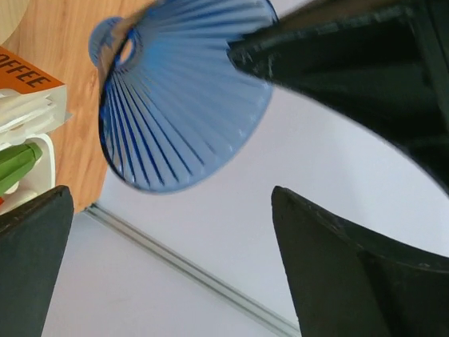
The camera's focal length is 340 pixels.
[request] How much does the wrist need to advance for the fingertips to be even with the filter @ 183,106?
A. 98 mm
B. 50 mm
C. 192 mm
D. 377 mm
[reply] B
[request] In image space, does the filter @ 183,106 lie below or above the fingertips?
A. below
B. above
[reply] B
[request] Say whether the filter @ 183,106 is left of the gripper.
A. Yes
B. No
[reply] B
